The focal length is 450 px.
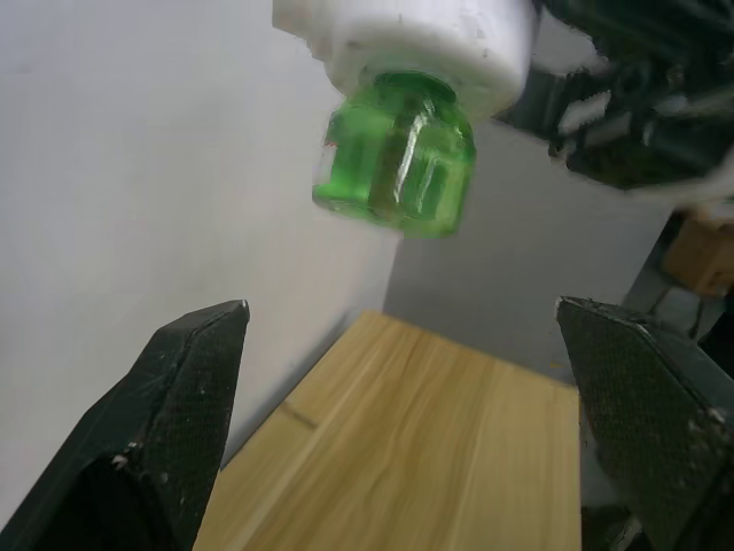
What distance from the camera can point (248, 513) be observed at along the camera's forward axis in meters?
0.371

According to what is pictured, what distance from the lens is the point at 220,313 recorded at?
3.56 inches

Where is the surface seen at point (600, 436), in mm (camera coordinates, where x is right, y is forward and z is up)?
(45, 84, -31)

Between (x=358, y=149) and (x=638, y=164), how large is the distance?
8.4 centimetres

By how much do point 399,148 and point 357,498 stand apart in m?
0.377

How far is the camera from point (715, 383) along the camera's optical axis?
0.064 meters

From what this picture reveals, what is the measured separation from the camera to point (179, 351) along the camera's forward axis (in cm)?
7.2

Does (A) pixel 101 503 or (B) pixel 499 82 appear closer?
(A) pixel 101 503

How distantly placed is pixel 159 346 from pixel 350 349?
0.501m

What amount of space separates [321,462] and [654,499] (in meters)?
0.395

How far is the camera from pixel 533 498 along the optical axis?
42.2cm

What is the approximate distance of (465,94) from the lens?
0.335ft

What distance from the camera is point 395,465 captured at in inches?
17.04

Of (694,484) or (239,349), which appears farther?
(239,349)

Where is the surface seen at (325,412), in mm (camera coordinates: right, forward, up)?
(-42, 475, -147)

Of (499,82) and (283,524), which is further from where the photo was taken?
(283,524)

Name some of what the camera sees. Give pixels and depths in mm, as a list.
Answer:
- bottle (396, 154): 98 mm

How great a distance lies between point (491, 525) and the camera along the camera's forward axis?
1.296 ft
